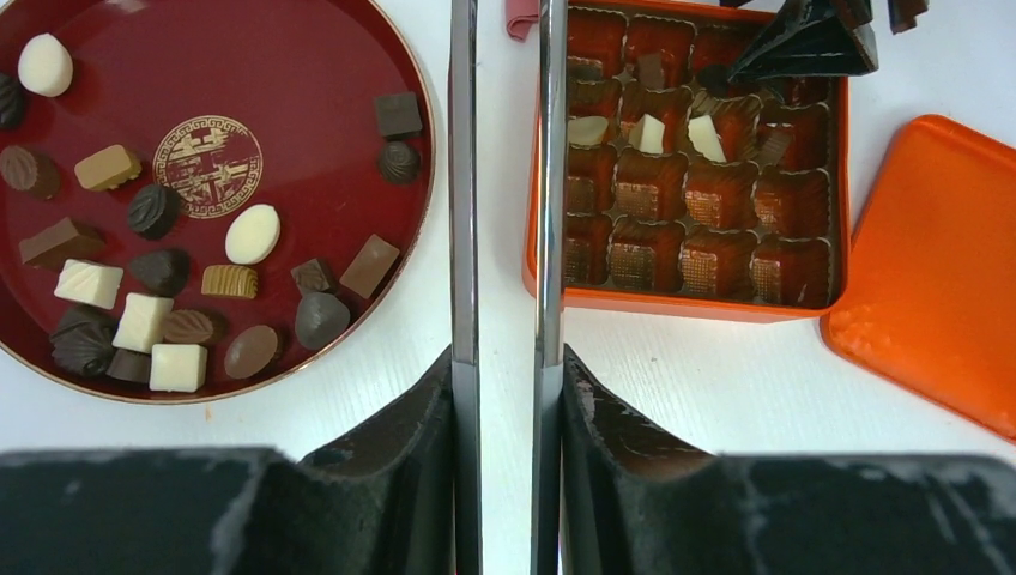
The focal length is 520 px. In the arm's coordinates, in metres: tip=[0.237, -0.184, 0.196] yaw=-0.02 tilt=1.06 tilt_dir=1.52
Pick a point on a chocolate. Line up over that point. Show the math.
Chocolate: at (322, 314)
Spot straight below the gripper: (499, 370)
Offset right in the image ≈ -0.106 m
Offset up in the image ≈ 0.033 m
Image right, in the arm's axes = (cos(yaw), sin(yaw)) = (cos(-0.02), sin(-0.02)) = (1.000, -0.020)
Image up, in the arm's axes = (-sin(yaw), cos(yaw)) = (0.020, 1.000)
Move = offset right × image right + offset up × image up = -0.106 × (1.000, -0.020) + 0.033 × (0.020, 1.000) = (-0.105, 0.035) m
Goal = tip + move = (0.237, -0.184) + (-0.105, 0.035) = (0.132, -0.149) m
Length of the move = √((-0.105)² + 0.035²) = 0.111 m
Lined up to begin with (within 0.02 m)? 0.111 ≥ 0.02, so no
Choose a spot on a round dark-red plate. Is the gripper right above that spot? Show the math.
Round dark-red plate: at (266, 71)
Spot straight below the gripper: (499, 370)
Offset right in the image ≈ -0.157 m
Offset up in the image ≈ 0.200 m
Image right, in the arm's axes = (cos(yaw), sin(yaw)) = (cos(-0.02), sin(-0.02)) = (1.000, -0.020)
Image up, in the arm's axes = (-sin(yaw), cos(yaw)) = (0.020, 1.000)
Move = offset right × image right + offset up × image up = -0.157 × (1.000, -0.020) + 0.200 × (0.020, 1.000) = (-0.153, 0.203) m
Goal = tip + move = (0.237, -0.184) + (-0.153, 0.203) = (0.084, 0.019) m
Length of the move = √((-0.153)² + 0.203²) = 0.254 m
Lined up (within 0.02 m)? 0.254 ≥ 0.02, so no
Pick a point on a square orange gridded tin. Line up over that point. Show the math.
Square orange gridded tin: at (703, 238)
Spot straight below the gripper: (499, 370)
Offset right in the image ≈ 0.127 m
Offset up in the image ≈ 0.080 m
Image right, in the arm's axes = (cos(yaw), sin(yaw)) = (cos(-0.02), sin(-0.02)) = (1.000, -0.020)
Image up, in the arm's axes = (-sin(yaw), cos(yaw)) = (0.020, 1.000)
Move = offset right × image right + offset up × image up = 0.127 × (1.000, -0.020) + 0.080 × (0.020, 1.000) = (0.129, 0.077) m
Goal = tip + move = (0.237, -0.184) + (0.129, 0.077) = (0.366, -0.107) m
Length of the move = √(0.129² + 0.077²) = 0.150 m
Lined up to begin with (within 0.02 m)? 0.150 ≥ 0.02, so no
